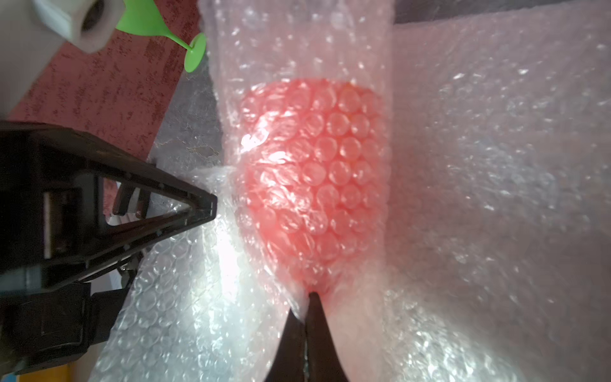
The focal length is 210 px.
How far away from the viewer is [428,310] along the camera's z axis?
13.4 centimetres

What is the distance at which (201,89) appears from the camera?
14.82 inches

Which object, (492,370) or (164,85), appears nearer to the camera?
(492,370)

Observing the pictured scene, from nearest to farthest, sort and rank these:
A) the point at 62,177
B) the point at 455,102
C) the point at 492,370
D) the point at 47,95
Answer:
the point at 62,177, the point at 492,370, the point at 455,102, the point at 47,95

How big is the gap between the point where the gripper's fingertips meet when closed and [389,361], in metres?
0.093

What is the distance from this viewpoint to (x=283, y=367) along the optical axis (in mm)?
60

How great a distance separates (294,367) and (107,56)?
593 mm

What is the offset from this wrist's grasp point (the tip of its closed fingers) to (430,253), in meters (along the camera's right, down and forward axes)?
(0.082, -0.011, 0.042)

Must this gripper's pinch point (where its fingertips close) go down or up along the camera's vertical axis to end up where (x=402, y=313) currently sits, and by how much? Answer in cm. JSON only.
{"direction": "down", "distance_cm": 2.7}

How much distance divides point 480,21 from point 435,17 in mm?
31

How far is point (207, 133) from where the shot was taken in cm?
33.9

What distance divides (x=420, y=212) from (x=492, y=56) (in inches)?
4.08

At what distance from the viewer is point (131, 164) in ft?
0.365

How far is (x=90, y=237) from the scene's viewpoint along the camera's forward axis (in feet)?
0.355

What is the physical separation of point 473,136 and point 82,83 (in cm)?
61.6

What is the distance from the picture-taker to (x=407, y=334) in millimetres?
139

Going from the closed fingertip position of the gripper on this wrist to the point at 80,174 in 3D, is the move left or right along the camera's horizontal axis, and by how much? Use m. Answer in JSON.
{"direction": "left", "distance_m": 0.101}

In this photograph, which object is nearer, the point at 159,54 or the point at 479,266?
the point at 479,266

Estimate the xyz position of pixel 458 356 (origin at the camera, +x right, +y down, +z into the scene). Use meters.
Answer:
(0.090, 0.091, 0.122)

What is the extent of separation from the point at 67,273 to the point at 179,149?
1.051 feet

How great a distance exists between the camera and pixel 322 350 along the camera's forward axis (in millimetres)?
65

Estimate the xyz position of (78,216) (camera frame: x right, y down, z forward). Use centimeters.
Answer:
(-10.6, 1.3, 10.1)

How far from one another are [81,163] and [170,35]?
1.299ft

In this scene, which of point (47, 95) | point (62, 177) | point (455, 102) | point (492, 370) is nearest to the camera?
point (62, 177)

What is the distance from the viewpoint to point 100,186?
4.29 inches

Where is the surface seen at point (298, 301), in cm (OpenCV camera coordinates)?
(-0.1, 4.3, 8.6)

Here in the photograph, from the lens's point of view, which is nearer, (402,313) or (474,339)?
(474,339)
